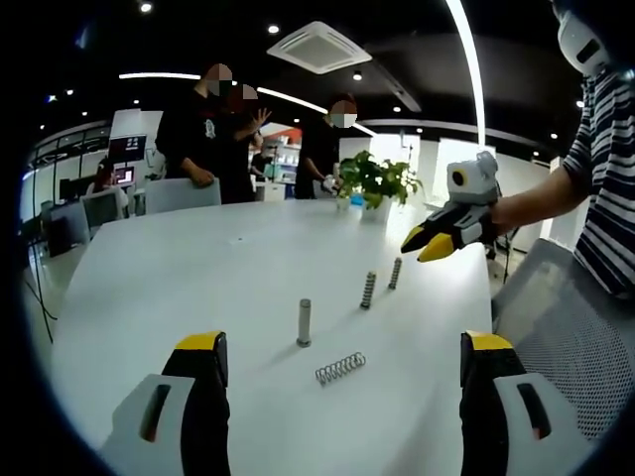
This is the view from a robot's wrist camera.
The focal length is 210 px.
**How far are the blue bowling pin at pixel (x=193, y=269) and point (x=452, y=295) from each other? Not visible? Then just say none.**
none

**Where in the image can you see the tape measure? Not visible? Then just say none.**
none

**Does this frame include the potted plant? Return a boolean.**
True

**Can you see the bare pin? Return a boolean.**
True

